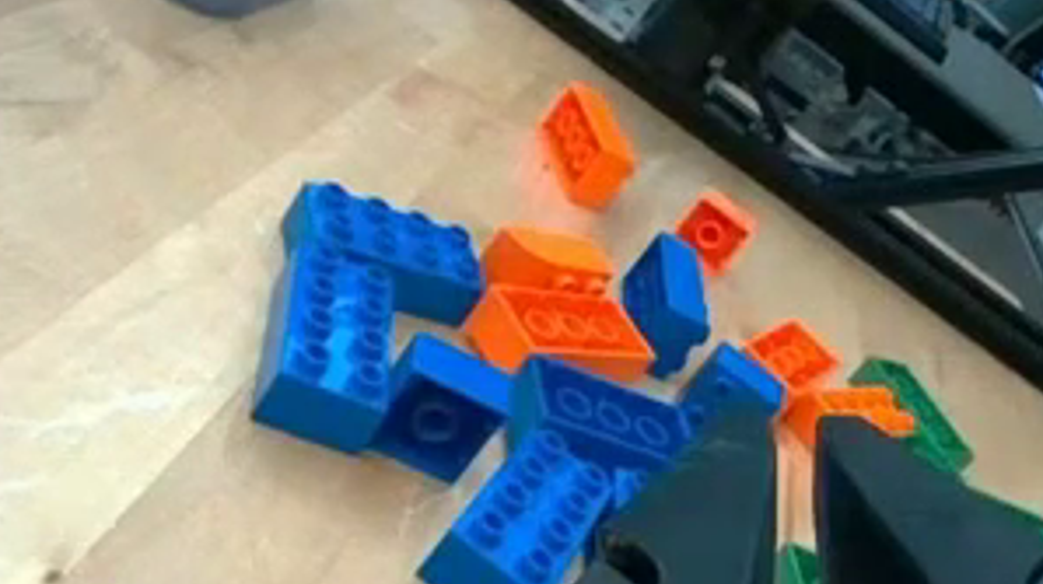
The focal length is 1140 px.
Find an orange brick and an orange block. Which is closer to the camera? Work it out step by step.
Orange brick: pixel (530, 260), depth ≈ 41.6 cm
Orange block: pixel (593, 159), depth ≈ 56.0 cm
Depths: 41.6 < 56.0
Closer to the camera: orange brick
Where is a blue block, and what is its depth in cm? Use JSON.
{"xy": [509, 547], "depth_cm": 30.6}
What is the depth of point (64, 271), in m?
0.31
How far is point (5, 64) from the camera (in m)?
0.36
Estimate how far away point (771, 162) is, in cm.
77.1
